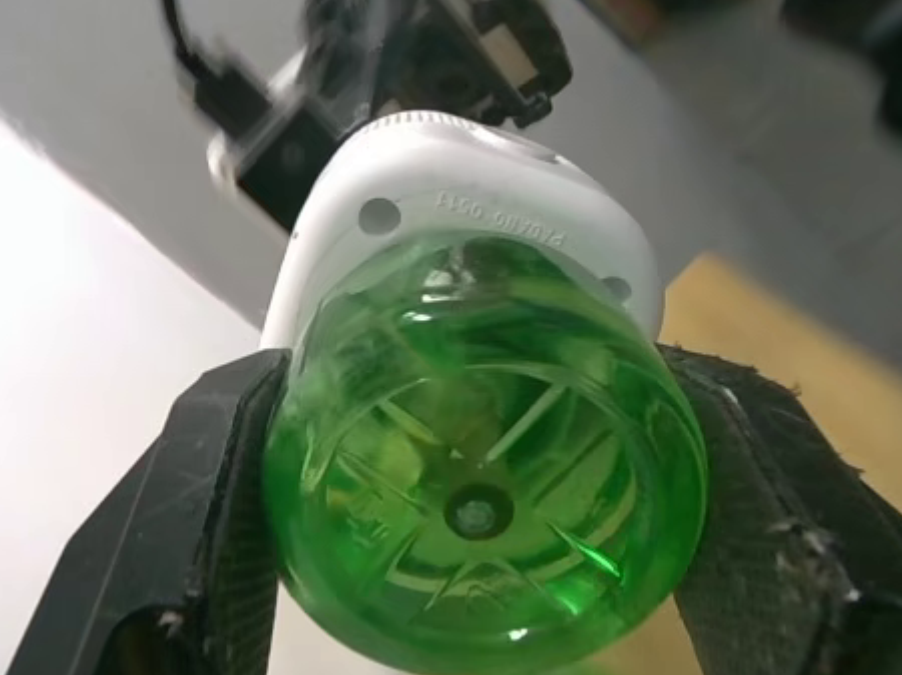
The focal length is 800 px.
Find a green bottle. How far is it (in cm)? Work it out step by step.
Pixel: (484, 473)
Edge pixels: (283, 401), (699, 527)
Span in the image = √((699 − 283)² + (527 − 401)²) = 435 px
True span ≈ 4.3 cm
Depth = focal length × true span / span in the image = 800 × 4.3 / 435 = 7.9 cm
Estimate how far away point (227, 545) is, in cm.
6.7
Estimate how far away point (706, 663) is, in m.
0.080
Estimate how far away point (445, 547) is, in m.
0.078
